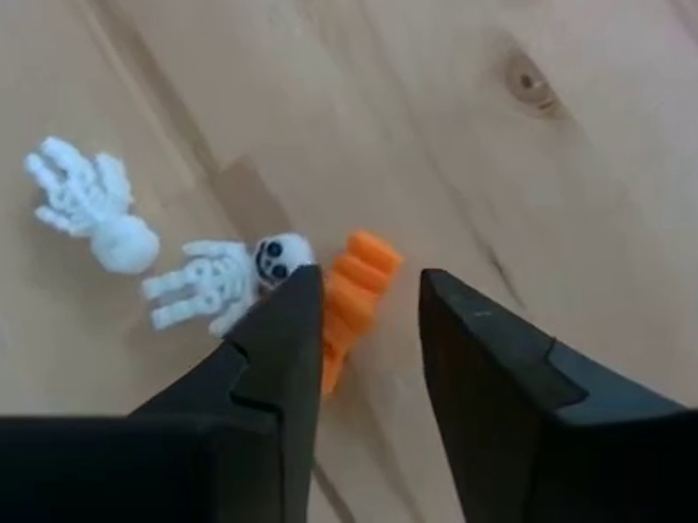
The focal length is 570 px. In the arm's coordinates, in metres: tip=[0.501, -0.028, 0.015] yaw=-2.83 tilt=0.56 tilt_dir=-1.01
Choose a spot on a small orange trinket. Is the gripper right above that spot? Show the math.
Small orange trinket: at (356, 292)
Where the gripper would land: (383, 298)
Offset right in the picture ~ -0.005 m
Offset up in the picture ~ 0.002 m
Picture right, in the arm's axes = (cos(yaw), sin(yaw)) = (cos(-2.83), sin(-2.83)) = (-0.952, -0.307)
Picture up, in the arm's axes = (-sin(yaw), cos(yaw)) = (0.307, -0.952)
Move = offset right * picture right + offset up * picture up = -0.005 * (-0.952, -0.307) + 0.002 * (0.307, -0.952) = (0.005, 0.000) m
Target = tip + move = (0.501, -0.028) + (0.005, 0.000) = (0.506, -0.028) m
Length of the move = sqrt(0.005**2 + 0.000**2) = 0.005 m
Lined up (within 0.02 m)? 0.005 < 0.02, so yes
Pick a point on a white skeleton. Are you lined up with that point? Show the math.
White skeleton: at (220, 280)
Where the gripper would land: (383, 298)
Offset right in the picture ~ -0.032 m
Offset up in the picture ~ 0.004 m
Picture right, in the arm's axes = (cos(yaw), sin(yaw)) = (cos(-2.83), sin(-2.83)) = (-0.952, -0.307)
Picture up, in the arm's axes = (-sin(yaw), cos(yaw)) = (0.307, -0.952)
Move = offset right * picture right + offset up * picture up = -0.032 * (-0.952, -0.307) + 0.004 * (0.307, -0.952) = (0.032, 0.006) m
Target = tip + move = (0.501, -0.028) + (0.032, 0.006) = (0.533, -0.022) m
Length of the move = sqrt(0.032**2 + 0.006**2) = 0.033 m
Lined up (within 0.02 m)? 0.033 >= 0.02, so no
